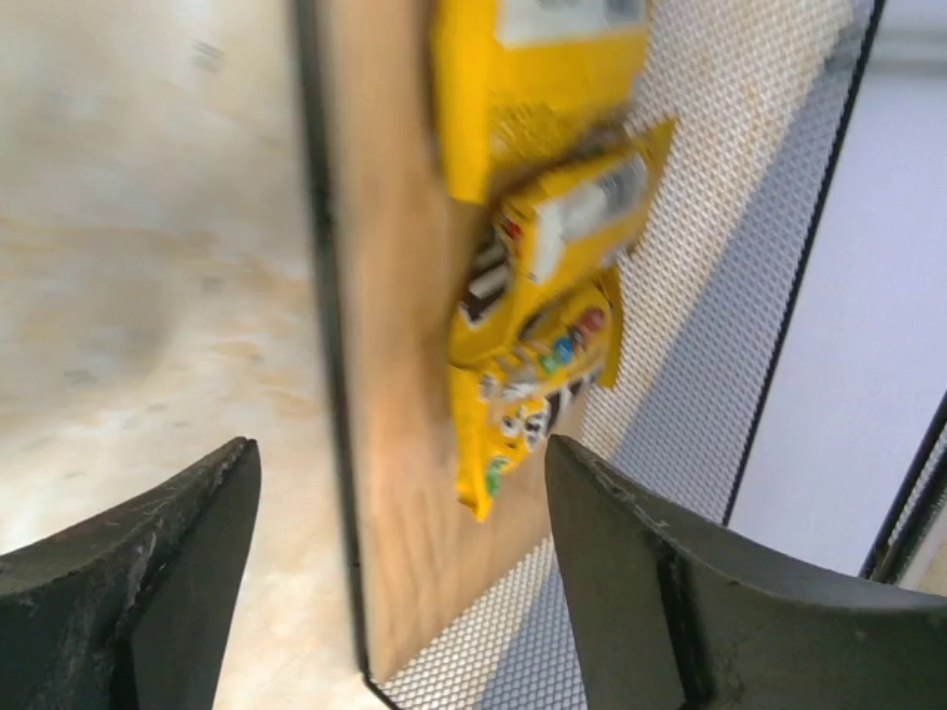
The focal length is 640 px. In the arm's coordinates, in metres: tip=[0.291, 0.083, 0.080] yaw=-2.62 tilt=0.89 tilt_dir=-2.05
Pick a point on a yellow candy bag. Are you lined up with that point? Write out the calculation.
Yellow candy bag: at (537, 59)
Going straight down, the gripper lands at: (245, 363)
Error right in the image ~ 0.068 m
Error up in the image ~ 0.082 m
Image right, in the arm's axes = (cos(yaw), sin(yaw)) = (cos(-2.62), sin(-2.62)) = (-0.867, -0.498)
Image up, in the arm's axes = (-sin(yaw), cos(yaw)) = (0.498, -0.867)
Move = error right * image right + error up * image up = 0.068 * (-0.867, -0.498) + 0.082 * (0.498, -0.867) = (-0.018, -0.105) m
New position = tip + move = (0.291, 0.083) + (-0.018, -0.105) = (0.273, -0.022) m
Length of the move = sqrt((-0.018)**2 + (-0.105)**2) = 0.107 m
Lined up (within 0.02 m)? 0.107 >= 0.02, so no
